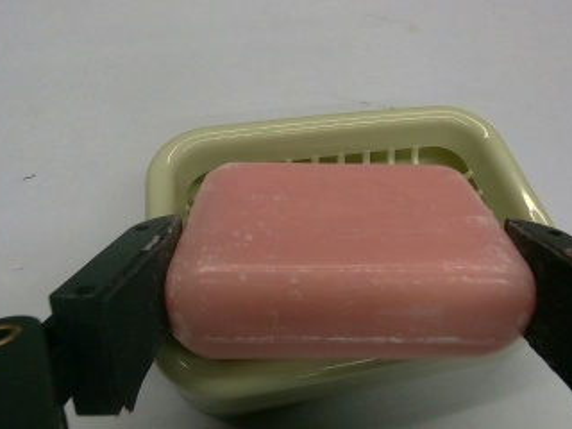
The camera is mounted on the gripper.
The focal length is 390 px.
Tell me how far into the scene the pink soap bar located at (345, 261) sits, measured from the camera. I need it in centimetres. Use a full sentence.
The camera is separated from the pink soap bar located at (345, 261) by 7.0 cm.
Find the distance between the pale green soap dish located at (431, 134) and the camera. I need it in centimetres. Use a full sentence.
Relative to the camera, the pale green soap dish located at (431, 134) sits at a depth of 14.3 cm.
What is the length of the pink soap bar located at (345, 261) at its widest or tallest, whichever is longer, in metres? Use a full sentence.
Measured along its longest side, the pink soap bar located at (345, 261) is about 0.067 m.
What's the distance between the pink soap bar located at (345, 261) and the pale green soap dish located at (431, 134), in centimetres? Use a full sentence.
The distance from the pink soap bar located at (345, 261) to the pale green soap dish located at (431, 134) is 9.2 cm.
